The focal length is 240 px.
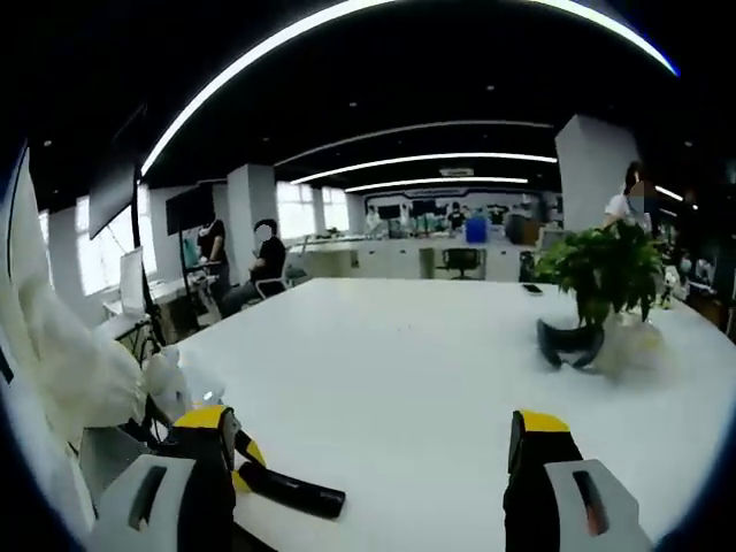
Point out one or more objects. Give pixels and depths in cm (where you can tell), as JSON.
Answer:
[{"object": "potted green plant", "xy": [598, 270]}, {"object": "white table", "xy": [426, 358], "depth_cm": 51.2}]

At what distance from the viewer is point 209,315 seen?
2.13 metres

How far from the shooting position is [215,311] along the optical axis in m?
2.20

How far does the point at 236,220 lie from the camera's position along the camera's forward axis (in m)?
3.50

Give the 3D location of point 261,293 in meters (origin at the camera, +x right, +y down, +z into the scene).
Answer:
(-1.024, -0.010, 2.148)

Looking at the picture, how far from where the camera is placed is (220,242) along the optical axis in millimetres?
2370

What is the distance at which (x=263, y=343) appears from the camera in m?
0.65

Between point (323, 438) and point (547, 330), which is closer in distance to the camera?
point (323, 438)

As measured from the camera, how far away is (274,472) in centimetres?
24.1

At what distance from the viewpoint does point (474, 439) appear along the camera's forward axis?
282 mm

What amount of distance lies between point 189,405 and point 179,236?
207.6 cm

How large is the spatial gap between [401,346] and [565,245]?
51.4 centimetres

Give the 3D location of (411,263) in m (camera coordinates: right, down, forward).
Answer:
(0.470, -0.349, 2.703)

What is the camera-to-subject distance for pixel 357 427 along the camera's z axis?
33.9 centimetres

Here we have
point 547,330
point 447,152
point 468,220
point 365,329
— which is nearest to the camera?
point 547,330

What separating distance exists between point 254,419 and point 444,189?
18.318 feet

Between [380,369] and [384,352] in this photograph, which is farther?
[384,352]

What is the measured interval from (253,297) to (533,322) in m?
2.21
